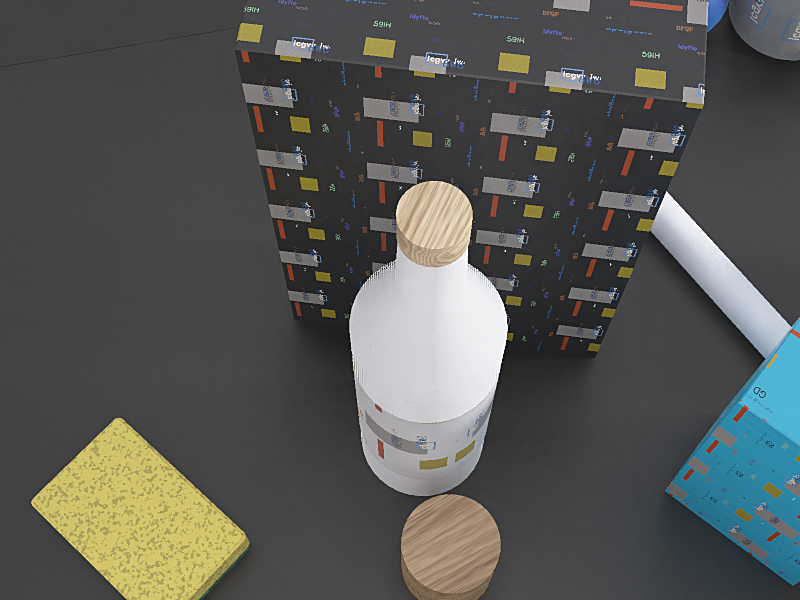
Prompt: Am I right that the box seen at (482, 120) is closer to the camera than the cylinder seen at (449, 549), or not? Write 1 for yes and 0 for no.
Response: 1

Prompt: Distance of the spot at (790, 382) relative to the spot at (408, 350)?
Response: 18.9 cm

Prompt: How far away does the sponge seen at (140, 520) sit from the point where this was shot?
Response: 69.1 cm

